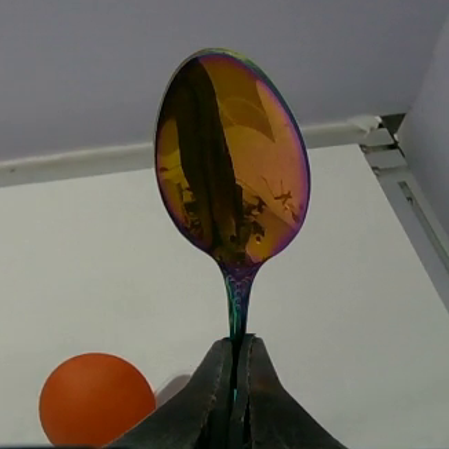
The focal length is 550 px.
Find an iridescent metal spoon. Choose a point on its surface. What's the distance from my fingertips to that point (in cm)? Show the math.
Where the fingertips would meet: pixel (239, 353), depth ≈ 14.9 cm
Iridescent metal spoon: pixel (233, 174), depth ≈ 10.9 cm
Ahead = object depth - fingertip depth = 10.9 - 14.9 = -4.0 cm
Right of the fingertips ≈ 0.0 cm
Down from the fingertips ≈ -4.1 cm
Distance = √(ahead² + right² + down²) = √((-4.0)² + 0.0² + (-4.1)²) = 5.7 cm
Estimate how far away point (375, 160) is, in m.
0.50
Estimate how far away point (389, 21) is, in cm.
43.4
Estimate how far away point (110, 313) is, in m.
0.36
